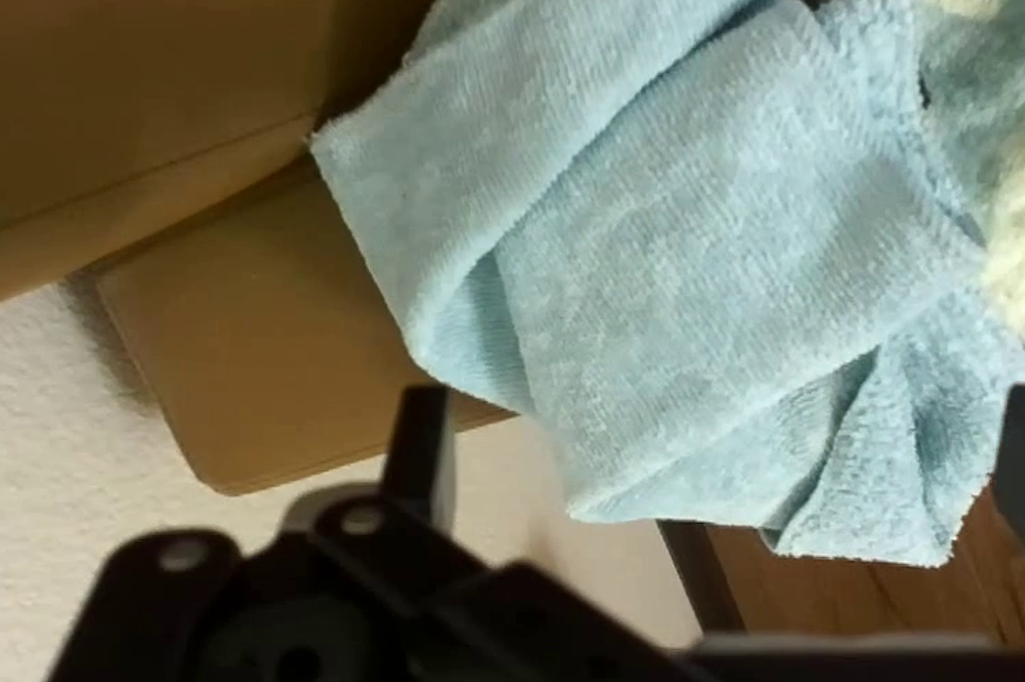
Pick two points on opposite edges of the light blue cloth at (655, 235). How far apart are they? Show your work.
Physical size ≈ 13.9 cm
Opposite edges: (389, 307), (942, 158)
Apparent size = √((942 − 389)² + (307 − 158)²) = 573 px
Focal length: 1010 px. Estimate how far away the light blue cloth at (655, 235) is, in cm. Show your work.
Distance = focal length × physical size ÷ apparent size = 1010 × 13.9 ÷ 573 = 24.5 cm
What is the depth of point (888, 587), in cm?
109.7
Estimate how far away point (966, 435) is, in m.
0.28
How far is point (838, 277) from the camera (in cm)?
22.3
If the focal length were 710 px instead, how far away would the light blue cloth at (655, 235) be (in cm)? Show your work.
Distance = focal length × physical size ÷ apparent size = 710 × 13.9 ÷ 573 = 17.2 cm
